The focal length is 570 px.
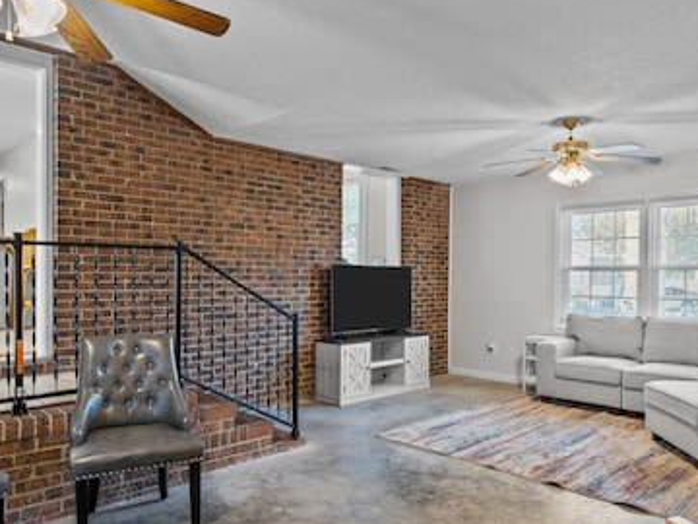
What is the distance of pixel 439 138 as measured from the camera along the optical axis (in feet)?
16.5

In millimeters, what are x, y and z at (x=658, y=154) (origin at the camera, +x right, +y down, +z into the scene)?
(3039, -1051, 5424)

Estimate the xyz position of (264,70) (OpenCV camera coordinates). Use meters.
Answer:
(-0.51, -1.17, 3.58)

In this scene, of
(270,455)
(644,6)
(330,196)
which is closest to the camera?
(644,6)

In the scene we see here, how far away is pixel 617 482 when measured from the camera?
3.41 m

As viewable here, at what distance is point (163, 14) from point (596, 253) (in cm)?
526

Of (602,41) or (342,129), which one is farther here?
(342,129)

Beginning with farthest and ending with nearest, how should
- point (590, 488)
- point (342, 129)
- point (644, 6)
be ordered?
point (342, 129)
point (590, 488)
point (644, 6)

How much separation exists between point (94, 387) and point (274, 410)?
2.44 metres

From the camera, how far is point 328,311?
19.7 ft

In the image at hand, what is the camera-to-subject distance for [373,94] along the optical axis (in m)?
3.89

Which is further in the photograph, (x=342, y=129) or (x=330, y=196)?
(x=330, y=196)

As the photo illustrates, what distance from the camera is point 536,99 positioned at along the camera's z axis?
12.6 ft

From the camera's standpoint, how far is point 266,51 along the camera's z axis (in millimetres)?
3294

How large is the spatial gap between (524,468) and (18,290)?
3.21 meters

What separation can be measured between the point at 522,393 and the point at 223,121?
162 inches

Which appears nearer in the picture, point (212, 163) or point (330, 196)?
point (212, 163)

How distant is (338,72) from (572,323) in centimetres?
385

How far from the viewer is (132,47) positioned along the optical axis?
343cm

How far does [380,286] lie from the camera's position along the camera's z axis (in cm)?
627

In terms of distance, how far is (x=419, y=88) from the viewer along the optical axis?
375 cm

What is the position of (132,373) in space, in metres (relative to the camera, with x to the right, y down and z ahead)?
(-1.19, 0.62, 3.22)

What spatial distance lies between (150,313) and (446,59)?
115 inches
